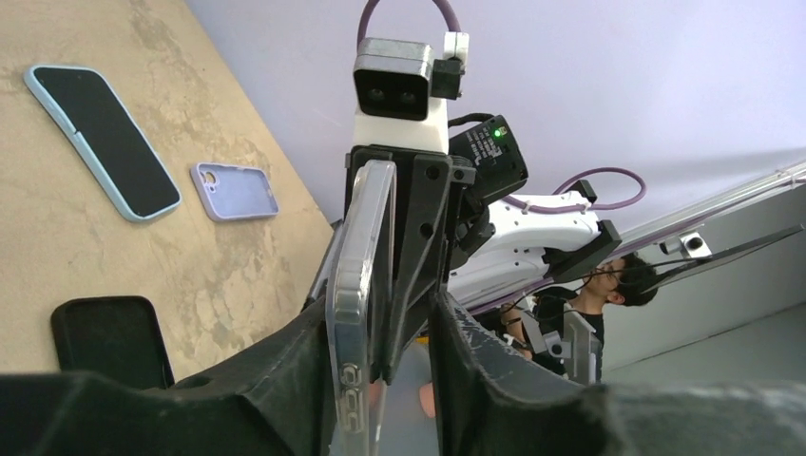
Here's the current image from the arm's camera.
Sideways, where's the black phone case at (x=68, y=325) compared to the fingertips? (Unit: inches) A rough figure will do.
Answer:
9 inches left
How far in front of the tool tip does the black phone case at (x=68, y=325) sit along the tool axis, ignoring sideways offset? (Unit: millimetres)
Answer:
64 millimetres
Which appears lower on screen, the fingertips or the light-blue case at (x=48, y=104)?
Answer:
the fingertips
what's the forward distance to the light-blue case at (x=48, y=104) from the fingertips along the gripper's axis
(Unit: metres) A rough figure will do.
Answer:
0.23 metres
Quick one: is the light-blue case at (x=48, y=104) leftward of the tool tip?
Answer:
yes
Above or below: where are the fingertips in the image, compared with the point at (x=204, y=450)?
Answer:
above
